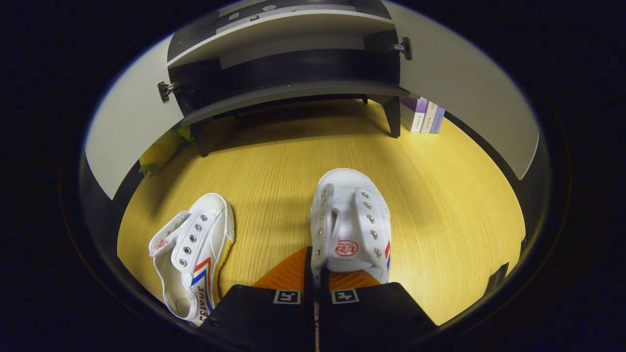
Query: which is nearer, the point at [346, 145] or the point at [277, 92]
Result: The point at [277, 92].
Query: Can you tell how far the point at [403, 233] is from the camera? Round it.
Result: Roughly 16 cm.
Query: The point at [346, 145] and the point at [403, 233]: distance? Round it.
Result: Roughly 20 cm.
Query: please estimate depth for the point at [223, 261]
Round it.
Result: Roughly 15 cm.
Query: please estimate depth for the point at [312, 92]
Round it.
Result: Roughly 22 cm.
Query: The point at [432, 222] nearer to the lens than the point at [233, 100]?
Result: Yes.
